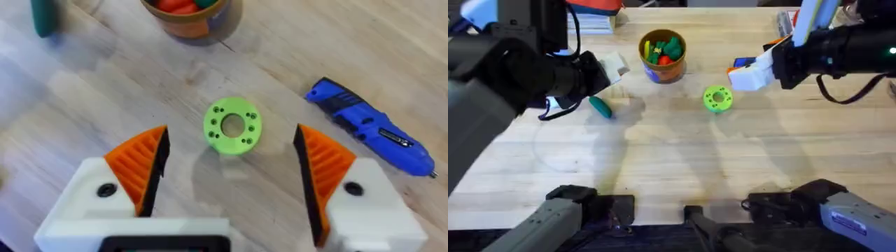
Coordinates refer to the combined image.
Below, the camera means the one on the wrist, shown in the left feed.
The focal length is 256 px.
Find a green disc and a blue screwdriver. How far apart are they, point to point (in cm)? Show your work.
Green disc: pixel (232, 126), depth ≈ 40.5 cm
Blue screwdriver: pixel (370, 127), depth ≈ 36.5 cm
Offset in the image plane ≈ 19.6 cm
Depth offset = 40.5 - 36.5 = 4.0 cm
Straight-line distance = √(offset in the image plane² + depth offset²) = √(19.6² + 4.0²) = 20.0 cm
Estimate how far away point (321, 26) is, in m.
0.43
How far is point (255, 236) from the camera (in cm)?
38.3
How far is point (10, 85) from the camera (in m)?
0.42
